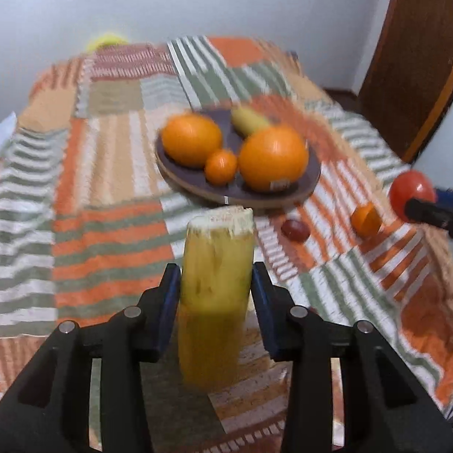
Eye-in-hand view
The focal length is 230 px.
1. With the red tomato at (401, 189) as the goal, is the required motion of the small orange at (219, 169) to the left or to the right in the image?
right
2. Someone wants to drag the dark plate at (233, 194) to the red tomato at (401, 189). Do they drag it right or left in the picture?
right
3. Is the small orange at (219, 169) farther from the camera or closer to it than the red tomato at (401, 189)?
farther
